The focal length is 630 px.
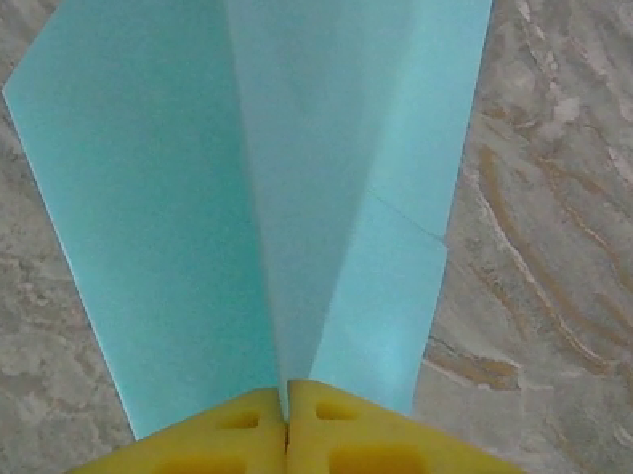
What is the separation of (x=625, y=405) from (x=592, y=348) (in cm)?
1.2

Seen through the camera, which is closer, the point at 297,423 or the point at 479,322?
the point at 297,423

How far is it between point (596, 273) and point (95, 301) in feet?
0.344

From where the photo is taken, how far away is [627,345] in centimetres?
13.6

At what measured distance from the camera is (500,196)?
0.468ft

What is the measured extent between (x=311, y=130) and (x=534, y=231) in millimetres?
54

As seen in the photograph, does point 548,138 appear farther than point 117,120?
Yes

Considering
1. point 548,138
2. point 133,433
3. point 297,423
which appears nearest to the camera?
point 297,423

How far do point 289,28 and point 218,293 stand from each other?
6.3 centimetres

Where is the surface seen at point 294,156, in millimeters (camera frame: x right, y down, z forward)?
(-5, -17, 126)

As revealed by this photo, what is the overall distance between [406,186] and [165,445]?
76 millimetres

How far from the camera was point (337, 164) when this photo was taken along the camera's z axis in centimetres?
12.7

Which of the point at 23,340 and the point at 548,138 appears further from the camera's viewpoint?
the point at 548,138

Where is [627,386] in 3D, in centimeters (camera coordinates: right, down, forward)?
(6.2, 3.0, 13.2)

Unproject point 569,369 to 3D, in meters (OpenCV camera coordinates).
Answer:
(0.051, 0.026, 0.131)

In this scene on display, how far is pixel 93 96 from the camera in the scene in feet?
0.409

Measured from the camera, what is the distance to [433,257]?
131 millimetres

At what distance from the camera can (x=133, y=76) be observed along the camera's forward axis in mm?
128

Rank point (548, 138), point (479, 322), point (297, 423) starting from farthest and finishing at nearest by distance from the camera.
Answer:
point (548, 138) → point (479, 322) → point (297, 423)

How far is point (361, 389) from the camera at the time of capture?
11.4 cm

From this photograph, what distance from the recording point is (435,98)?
0.142 m

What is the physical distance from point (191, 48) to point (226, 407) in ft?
0.265

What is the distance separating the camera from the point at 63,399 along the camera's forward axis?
0.355ft
